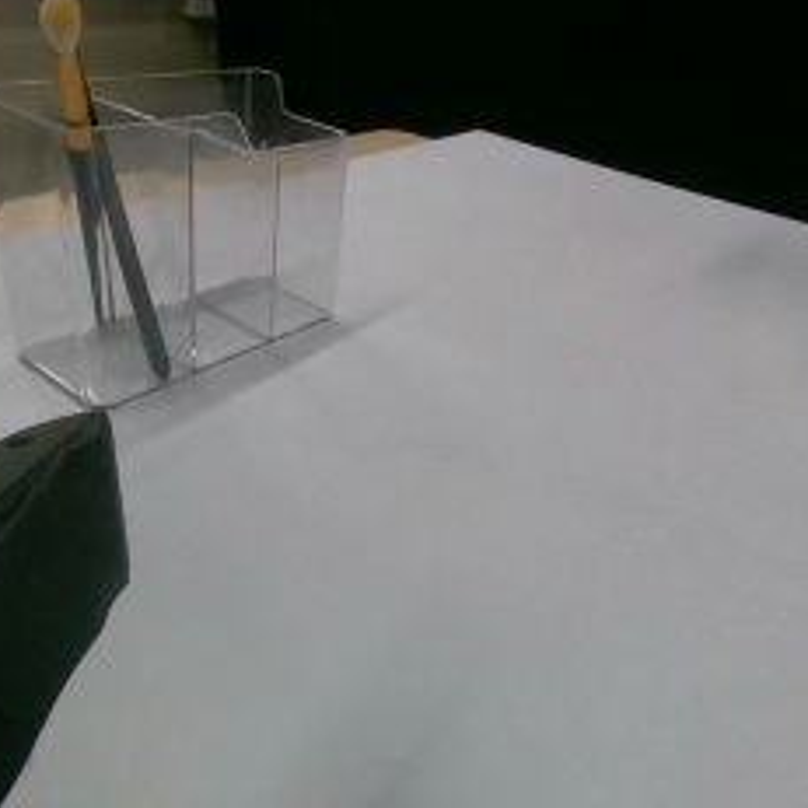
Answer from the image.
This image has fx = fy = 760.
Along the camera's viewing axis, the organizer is two hundred sixty-five millimetres out.
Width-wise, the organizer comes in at one hundred thirty millimetres.
